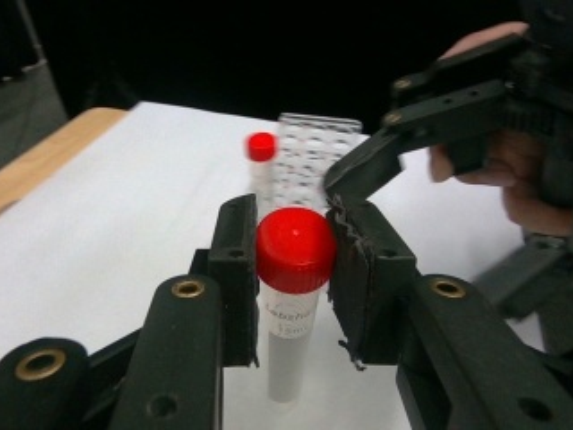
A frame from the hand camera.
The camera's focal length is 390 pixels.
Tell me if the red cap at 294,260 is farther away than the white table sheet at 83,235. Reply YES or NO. NO
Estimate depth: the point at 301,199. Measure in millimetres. Close to 306 mm.
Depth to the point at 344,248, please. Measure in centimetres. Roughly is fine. About 9 cm from the camera.
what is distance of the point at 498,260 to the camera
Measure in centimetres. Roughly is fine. Estimated at 35 cm.
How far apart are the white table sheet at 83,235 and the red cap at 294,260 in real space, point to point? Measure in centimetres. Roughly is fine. approx 34 cm
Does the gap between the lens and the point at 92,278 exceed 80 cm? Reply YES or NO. NO
